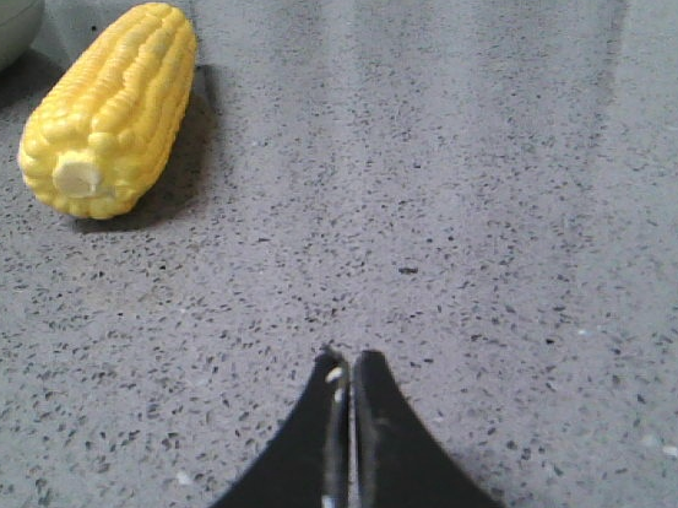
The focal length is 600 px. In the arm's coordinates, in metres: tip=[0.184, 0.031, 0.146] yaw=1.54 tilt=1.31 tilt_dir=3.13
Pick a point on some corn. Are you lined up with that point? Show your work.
Corn: at (98, 139)
Going straight down, the gripper lands at: (362, 501)
Gap right in the image ≈ -0.081 m
Gap up in the image ≈ 0.110 m
Image right, in the arm's axes = (cos(yaw), sin(yaw)) = (cos(1.54), sin(1.54)) = (0.031, 1.000)
Image up, in the arm's axes = (-sin(yaw), cos(yaw)) = (-1.000, 0.031)
Move = gap right * image right + gap up * image up = -0.081 * (0.031, 1.000) + 0.110 * (-1.000, 0.031) = (-0.113, -0.078) m
New position = tip + move = (0.184, 0.031) + (-0.113, -0.078) = (0.071, -0.047) m
Distance to move = sqrt((-0.113)^2 + (-0.078)^2) = 0.137 m
Lined up (within 0.02 m)? 0.137 >= 0.02, so no
